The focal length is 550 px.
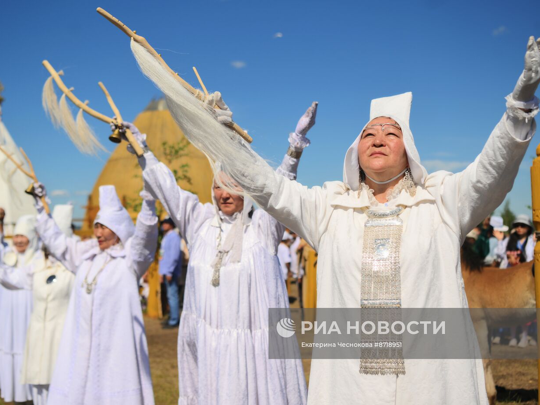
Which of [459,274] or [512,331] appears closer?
[459,274]

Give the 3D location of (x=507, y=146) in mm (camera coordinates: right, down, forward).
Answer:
(903, -212, 2098)

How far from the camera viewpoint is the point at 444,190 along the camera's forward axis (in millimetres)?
2537

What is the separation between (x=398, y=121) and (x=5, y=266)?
5.79 meters

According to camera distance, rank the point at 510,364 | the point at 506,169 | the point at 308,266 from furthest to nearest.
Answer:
the point at 308,266, the point at 510,364, the point at 506,169

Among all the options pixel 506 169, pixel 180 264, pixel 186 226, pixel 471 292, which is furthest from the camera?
pixel 180 264

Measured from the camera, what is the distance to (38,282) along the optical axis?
6.22 meters

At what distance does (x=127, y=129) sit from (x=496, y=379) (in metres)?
5.57

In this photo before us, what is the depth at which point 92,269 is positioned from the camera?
5089 mm

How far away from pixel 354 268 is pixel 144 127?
3160 centimetres

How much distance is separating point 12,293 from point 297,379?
16.8ft

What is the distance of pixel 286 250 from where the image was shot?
1354 centimetres

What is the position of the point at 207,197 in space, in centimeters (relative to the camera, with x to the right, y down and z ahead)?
(-324, -26, 2837)

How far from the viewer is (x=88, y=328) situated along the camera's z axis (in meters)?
4.87

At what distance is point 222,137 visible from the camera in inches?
98.8

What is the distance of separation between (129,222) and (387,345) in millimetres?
3427

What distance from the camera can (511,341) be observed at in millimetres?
8972

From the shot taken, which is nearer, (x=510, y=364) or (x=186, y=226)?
(x=186, y=226)

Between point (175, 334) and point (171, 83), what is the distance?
9276mm

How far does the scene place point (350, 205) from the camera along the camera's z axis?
272 cm

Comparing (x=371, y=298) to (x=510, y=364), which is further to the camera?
(x=510, y=364)

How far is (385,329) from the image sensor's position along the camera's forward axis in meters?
2.52

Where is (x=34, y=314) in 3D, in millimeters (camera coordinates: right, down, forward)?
(-2625, 1249, 6129)
